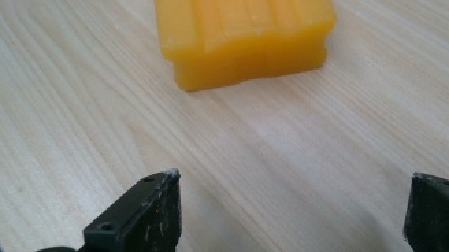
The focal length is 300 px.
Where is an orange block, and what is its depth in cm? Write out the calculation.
Position in the image: (233, 41)
Opposite edges: (160, 45), (323, 45)
Apparent size = 323 − 160 = 163 px
Actual size ≈ 6.7 cm
Depth = focal length × actual size / apparent size = 300 × 6.7 / 163 = 12.3 cm
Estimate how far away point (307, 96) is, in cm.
14.0
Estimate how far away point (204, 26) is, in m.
0.118
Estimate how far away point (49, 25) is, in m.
0.160
